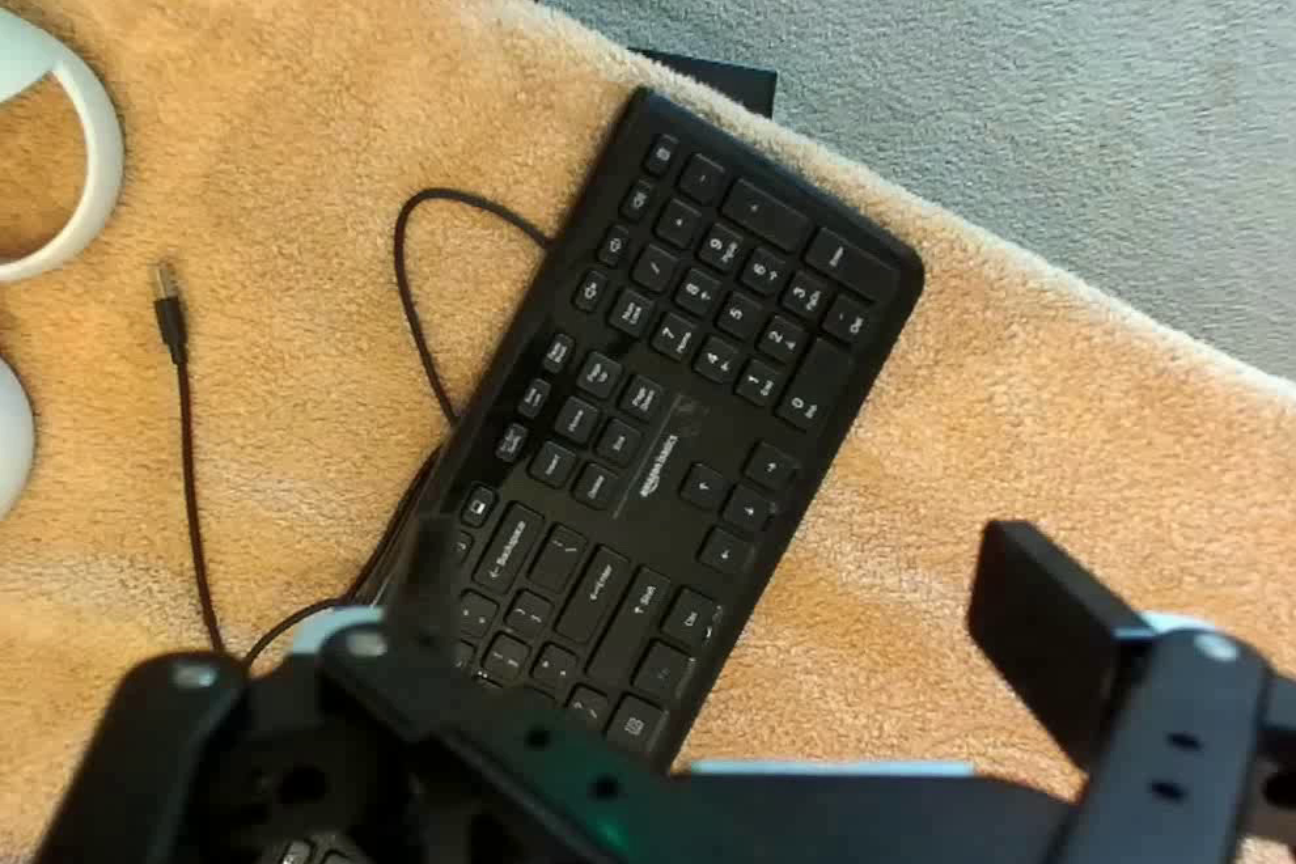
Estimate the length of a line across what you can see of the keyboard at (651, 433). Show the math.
Physical size ≈ 13.7 cm
Opposite edges: (496, 351), (803, 514)
Size in the image = sqrt((803 - 496)^2 + (514 - 351)^2) = 348 px
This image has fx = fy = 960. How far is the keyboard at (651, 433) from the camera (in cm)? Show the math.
Depth = focal length * physical size / size in the image = 960 * 13.7 / 348 = 37.8 cm
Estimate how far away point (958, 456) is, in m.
0.394
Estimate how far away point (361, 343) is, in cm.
37.8
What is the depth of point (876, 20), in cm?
115.8
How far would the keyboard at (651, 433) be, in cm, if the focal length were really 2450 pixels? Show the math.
Depth = focal length * physical size / size in the image = 2450 * 13.7 / 348 = 96.5 cm
